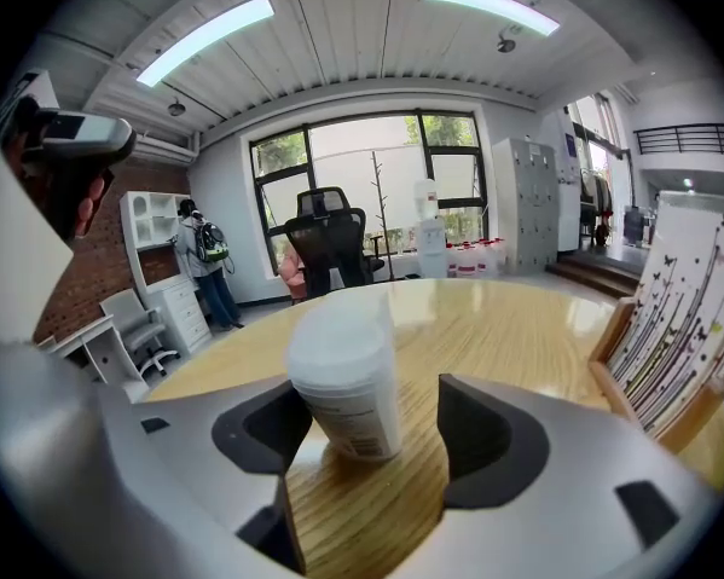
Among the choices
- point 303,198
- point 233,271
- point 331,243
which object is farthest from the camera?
point 233,271

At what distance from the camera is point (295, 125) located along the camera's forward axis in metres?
2.10

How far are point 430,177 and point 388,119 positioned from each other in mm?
1126

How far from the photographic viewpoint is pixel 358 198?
2525mm

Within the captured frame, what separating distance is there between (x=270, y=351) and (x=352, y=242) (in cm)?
105.2

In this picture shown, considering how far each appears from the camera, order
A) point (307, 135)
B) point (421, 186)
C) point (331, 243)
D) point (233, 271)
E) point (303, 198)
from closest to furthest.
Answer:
point (303, 198) < point (331, 243) < point (421, 186) < point (307, 135) < point (233, 271)

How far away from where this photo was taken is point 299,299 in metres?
2.26

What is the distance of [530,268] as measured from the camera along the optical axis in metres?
2.02

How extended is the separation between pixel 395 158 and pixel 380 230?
3.671ft

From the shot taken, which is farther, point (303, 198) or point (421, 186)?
point (421, 186)

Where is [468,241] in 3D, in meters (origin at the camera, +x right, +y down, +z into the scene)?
(1.779, -0.811, 2.716)

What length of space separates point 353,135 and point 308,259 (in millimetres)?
2324

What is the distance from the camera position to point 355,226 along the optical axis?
44.34 inches

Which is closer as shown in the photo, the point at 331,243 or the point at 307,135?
the point at 331,243

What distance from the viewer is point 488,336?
6.25 inches

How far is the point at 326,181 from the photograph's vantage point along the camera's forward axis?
2455 millimetres

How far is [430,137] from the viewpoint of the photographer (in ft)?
7.13

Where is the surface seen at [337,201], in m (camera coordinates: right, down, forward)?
(-0.153, -0.547, 1.059)

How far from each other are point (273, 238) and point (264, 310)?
1.16 meters

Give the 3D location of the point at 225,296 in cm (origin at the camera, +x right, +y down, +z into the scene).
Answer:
(-173.1, 9.7, 201.9)

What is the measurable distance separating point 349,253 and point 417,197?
1359 mm

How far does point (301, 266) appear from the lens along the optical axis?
151.6 centimetres

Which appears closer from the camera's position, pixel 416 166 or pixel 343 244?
pixel 343 244
